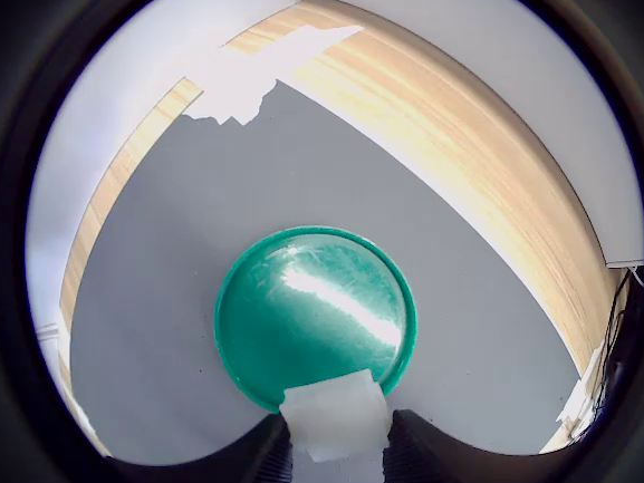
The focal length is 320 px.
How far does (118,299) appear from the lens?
5.12 inches

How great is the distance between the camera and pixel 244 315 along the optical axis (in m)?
0.128

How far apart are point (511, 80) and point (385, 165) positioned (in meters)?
0.110

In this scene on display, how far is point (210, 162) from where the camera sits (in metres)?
0.140

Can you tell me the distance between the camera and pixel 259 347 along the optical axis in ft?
0.414

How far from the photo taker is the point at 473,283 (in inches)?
5.31

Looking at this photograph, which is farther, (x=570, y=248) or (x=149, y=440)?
(x=570, y=248)

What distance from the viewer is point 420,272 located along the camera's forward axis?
5.32 inches

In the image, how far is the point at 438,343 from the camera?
0.430ft

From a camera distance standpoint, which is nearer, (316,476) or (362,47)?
(316,476)

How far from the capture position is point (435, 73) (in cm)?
15.0

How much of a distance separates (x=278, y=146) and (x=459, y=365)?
0.448 feet

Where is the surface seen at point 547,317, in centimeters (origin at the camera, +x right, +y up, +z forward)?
(13.5, -4.5, 13.3)

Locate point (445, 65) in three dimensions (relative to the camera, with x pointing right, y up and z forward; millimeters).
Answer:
(77, 115, 152)

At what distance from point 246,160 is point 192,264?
5.4 centimetres

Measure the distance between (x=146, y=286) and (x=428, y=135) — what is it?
0.161 m

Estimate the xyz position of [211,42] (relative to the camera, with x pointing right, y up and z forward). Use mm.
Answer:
(-73, 129, 139)

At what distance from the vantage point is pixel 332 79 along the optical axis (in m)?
0.147

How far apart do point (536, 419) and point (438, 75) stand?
0.251 m

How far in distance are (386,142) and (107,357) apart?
8.09 inches

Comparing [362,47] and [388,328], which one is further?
[362,47]
